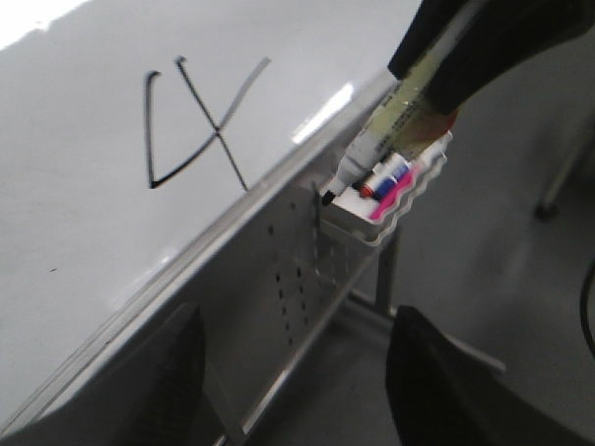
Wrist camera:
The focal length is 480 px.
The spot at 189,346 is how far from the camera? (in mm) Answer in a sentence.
The scene depth at the spot at 189,346 is 96 millimetres.
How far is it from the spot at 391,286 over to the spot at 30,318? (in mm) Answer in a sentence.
A string stretched from the spot at 391,286 to the spot at 30,318 would measure 879 millimetres.
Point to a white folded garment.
I can't answer that: there isn't a white folded garment in the photo.
